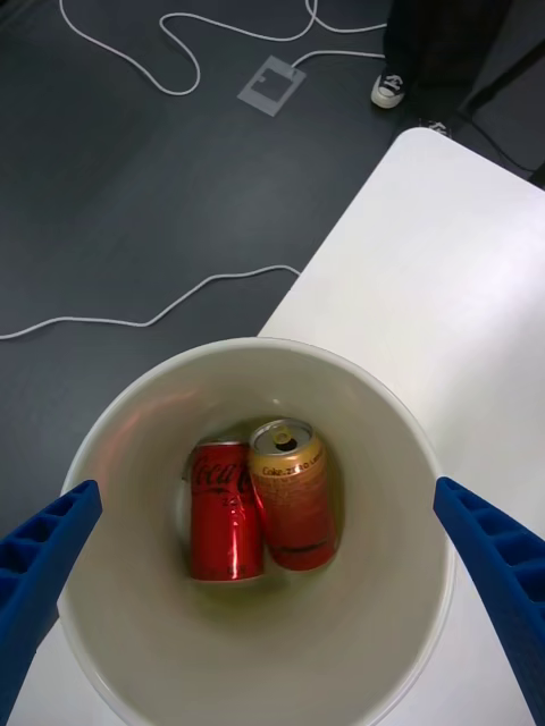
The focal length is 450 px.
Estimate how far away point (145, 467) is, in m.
0.33
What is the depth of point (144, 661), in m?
0.24
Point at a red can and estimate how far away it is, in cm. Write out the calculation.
Location: (225, 524)
Endpoints: (227, 440), (227, 581)
Size in pixels = 581 − 440 = 141 px
True size ≈ 11.8 cm
Distance = focal length × true size / size in pixels = 450 × 11.8 / 141 = 37.7 cm
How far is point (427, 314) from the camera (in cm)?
52.7
